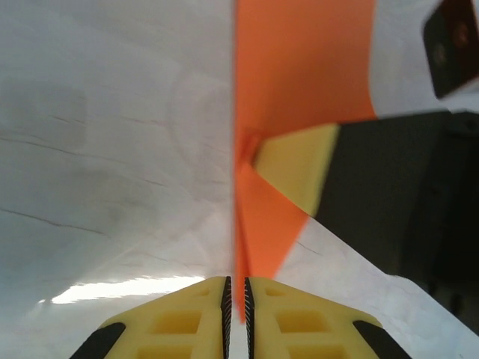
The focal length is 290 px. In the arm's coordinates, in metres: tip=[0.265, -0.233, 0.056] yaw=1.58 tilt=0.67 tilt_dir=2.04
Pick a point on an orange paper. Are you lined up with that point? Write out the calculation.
Orange paper: pixel (303, 48)
Where the gripper would land if it went straight down: (182, 250)
Error right in the image ≈ 0.066 m
Error up in the image ≈ 0.088 m
Image right, in the arm's axes = (cos(yaw), sin(yaw)) = (cos(1.58), sin(1.58)) = (-0.009, 1.000)
Image up, in the arm's axes = (-sin(yaw), cos(yaw)) = (-1.000, -0.009)
Move = error right × image right + error up × image up = 0.066 × (-0.009, 1.000) + 0.088 × (-1.000, -0.009) = (-0.089, 0.065) m
New position = tip + move = (0.265, -0.233) + (-0.089, 0.065) = (0.176, -0.168) m
Distance to move = √((-0.089)² + 0.065²) = 0.110 m
Lined up (within 0.02 m)? 0.110 ≥ 0.02, so no
